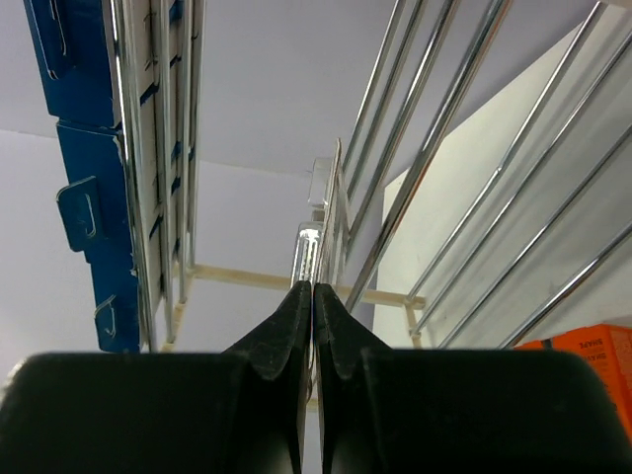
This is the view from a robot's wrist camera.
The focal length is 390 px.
(1) If the picture were flipped upside down, would the orange pack seen at <604, 345> be below the chrome rod seen at <389, 229>?
Solution: No.
(2) If the image were flipped so that up becomes down, which side of the chrome rod seen at <389, 229> would the orange pack seen at <604, 345> be on, left or right?
Solution: Right.
(3) With x counting up from the image's left edge, would assigning the chrome rod seen at <389, 229>'s x to the orange pack seen at <604, 345> by mistake give an x that is too small or too large?
Solution: Too small.
